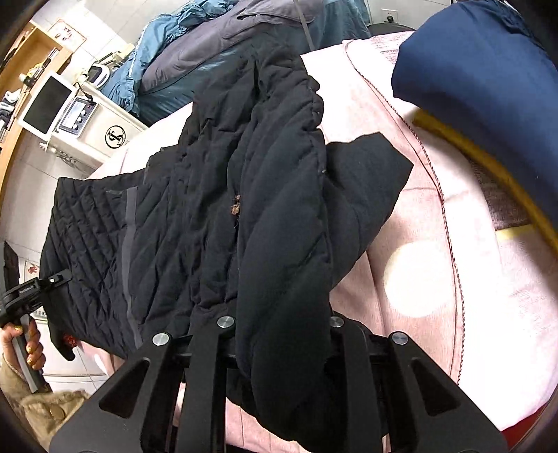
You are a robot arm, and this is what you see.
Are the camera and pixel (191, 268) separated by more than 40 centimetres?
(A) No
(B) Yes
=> (A) No
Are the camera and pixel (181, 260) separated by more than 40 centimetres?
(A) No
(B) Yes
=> (A) No
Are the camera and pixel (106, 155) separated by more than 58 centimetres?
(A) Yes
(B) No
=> (A) Yes
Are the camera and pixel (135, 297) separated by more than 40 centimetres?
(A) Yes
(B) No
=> (B) No
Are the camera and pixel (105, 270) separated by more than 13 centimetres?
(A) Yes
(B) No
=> (A) Yes
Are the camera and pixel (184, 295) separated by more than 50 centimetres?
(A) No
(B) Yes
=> (A) No
